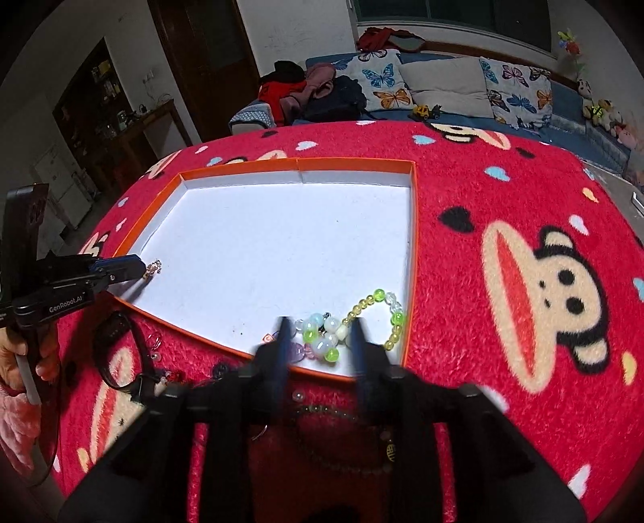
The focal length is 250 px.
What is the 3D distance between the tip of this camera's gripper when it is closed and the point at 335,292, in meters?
0.043

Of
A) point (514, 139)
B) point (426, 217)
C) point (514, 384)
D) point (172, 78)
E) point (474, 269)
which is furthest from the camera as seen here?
point (172, 78)

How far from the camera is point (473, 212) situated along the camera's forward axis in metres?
0.193

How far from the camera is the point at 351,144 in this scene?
0.301 meters

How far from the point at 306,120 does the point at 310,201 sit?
1.223 metres

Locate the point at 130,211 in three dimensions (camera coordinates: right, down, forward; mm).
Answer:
(-354, -93, 345)

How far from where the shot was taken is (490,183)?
0.211 m

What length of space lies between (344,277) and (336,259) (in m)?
0.018

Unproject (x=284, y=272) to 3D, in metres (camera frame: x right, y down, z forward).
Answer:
(-0.029, 0.008, 0.187)

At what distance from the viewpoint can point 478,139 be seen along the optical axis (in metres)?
0.272

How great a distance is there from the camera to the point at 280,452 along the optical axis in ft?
0.362

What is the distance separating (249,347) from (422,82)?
5.534ft

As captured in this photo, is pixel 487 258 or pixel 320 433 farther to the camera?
pixel 487 258

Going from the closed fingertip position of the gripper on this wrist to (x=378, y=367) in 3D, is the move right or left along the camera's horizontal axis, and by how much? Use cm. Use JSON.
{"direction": "right", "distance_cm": 2.0}

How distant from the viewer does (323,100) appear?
3.837 feet

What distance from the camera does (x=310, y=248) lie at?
197mm

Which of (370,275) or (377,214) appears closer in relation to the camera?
(370,275)

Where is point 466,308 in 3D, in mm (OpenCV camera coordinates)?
(97, 31, 145)

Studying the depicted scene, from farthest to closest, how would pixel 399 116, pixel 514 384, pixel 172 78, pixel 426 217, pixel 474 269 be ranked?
pixel 172 78 → pixel 399 116 → pixel 426 217 → pixel 474 269 → pixel 514 384

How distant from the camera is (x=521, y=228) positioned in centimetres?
17.0

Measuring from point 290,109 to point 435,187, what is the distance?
48.81 inches

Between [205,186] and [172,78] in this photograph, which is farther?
[172,78]

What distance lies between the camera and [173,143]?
216.4 cm

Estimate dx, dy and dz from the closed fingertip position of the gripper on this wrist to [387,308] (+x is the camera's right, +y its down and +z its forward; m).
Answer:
(0.041, -0.007, 0.025)

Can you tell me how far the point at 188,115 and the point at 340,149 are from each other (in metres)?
2.488

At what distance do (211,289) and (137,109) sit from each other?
9.003ft

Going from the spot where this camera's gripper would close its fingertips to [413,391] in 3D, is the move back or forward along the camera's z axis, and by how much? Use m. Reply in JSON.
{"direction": "back", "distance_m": 0.060}
